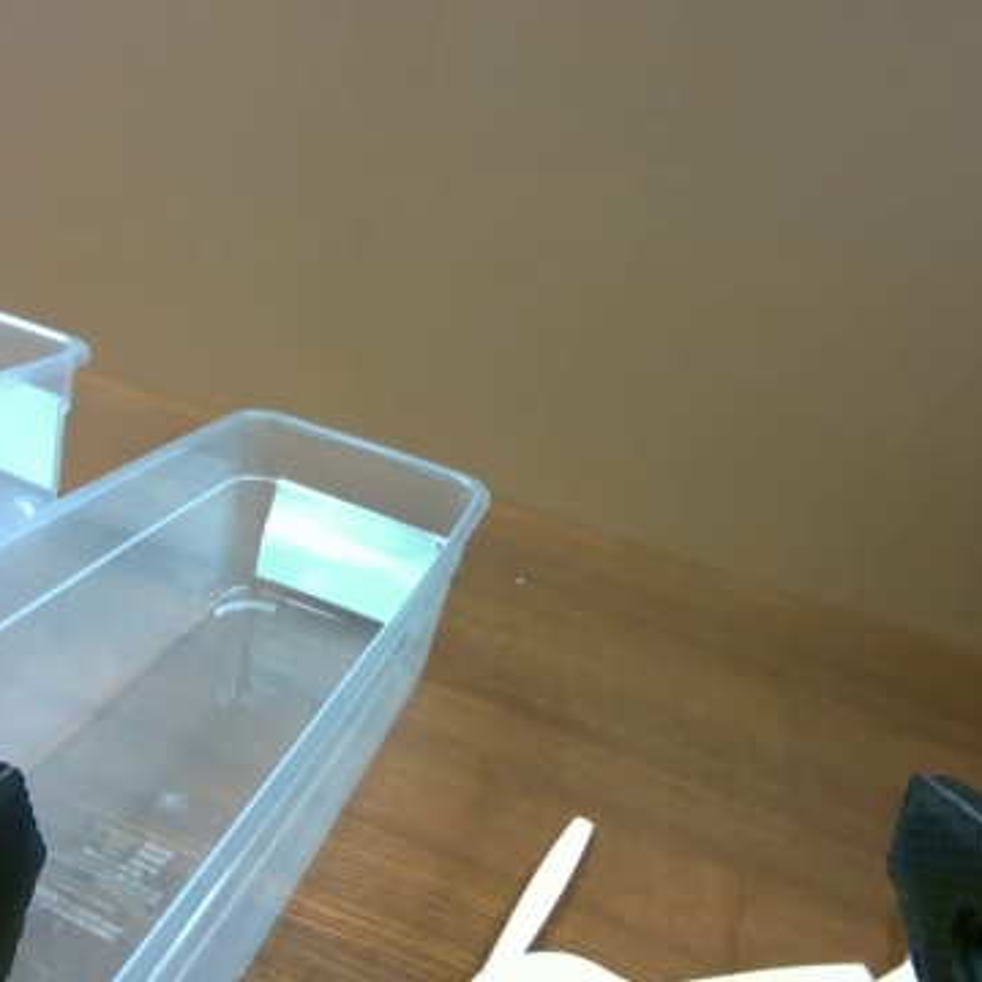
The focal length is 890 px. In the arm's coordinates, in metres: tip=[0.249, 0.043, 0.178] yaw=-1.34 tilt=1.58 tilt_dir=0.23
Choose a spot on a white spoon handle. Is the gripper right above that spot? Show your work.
White spoon handle: at (549, 887)
Going straight down, the gripper lands: below the image
Gap right in the image: about 0.078 m
Gap up in the image: about 0.172 m
Image right, in the arm's axes = (cos(yaw), sin(yaw)) = (cos(-1.34), sin(-1.34)) = (0.229, -0.973)
Image up, in the arm's axes = (-sin(yaw), cos(yaw)) = (0.973, 0.229)
Move = gap right * image right + gap up * image up = 0.078 * (0.229, -0.973) + 0.172 * (0.973, 0.229) = (0.185, -0.037) m
New position = tip + move = (0.249, 0.043) + (0.185, -0.037) = (0.434, 0.006) m
Length of the move = sqrt(0.185^2 + (-0.037)^2) = 0.189 m
Lined up (within 0.02 m)? 0.189 >= 0.02, so no
